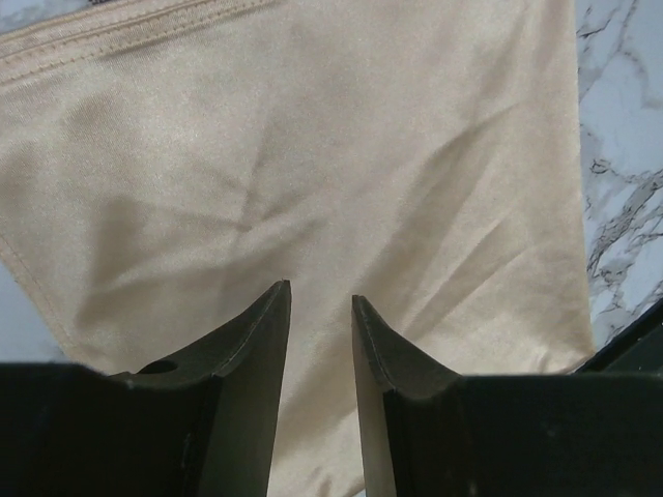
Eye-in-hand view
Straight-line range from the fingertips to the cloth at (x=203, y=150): 7 cm.
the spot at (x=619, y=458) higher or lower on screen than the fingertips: Lower.
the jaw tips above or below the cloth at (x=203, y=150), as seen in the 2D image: Below.
